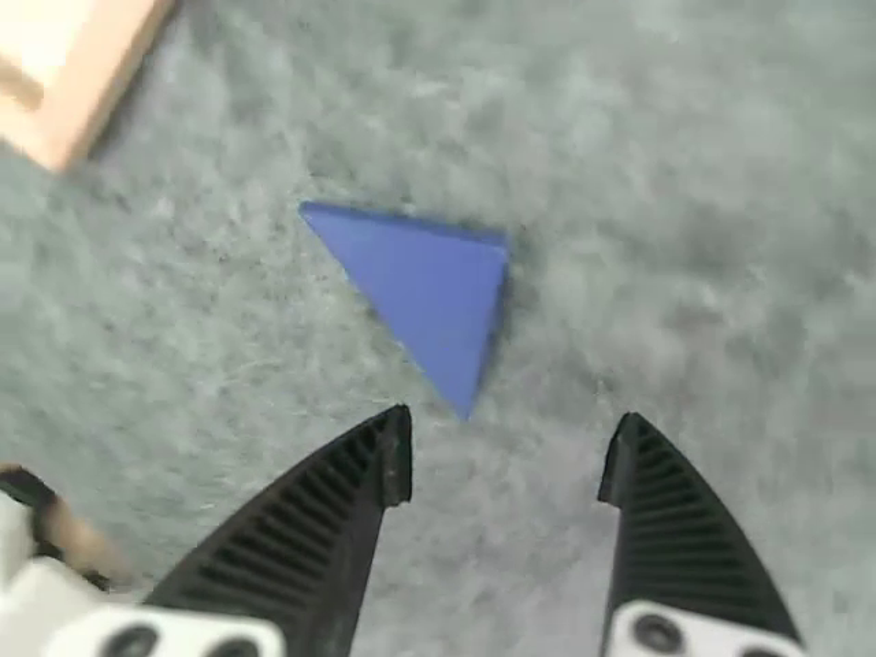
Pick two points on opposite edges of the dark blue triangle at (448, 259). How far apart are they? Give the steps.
True size ≈ 3.4 cm
Edge pixels: (378, 315), (487, 229)
Size in pixels = sqrt((487 - 378)^2 + (315 - 229)^2) = 139 px
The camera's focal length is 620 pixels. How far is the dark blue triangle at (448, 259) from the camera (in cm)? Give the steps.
Depth = focal length * true size / size in pixels = 620 * 3.4 / 139 = 15.2 cm
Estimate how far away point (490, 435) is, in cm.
17.2
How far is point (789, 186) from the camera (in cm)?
14.1
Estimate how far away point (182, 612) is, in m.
0.076
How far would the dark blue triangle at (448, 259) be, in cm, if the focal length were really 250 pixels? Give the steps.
Depth = focal length * true size / size in pixels = 250 * 3.4 / 139 = 6.1 cm
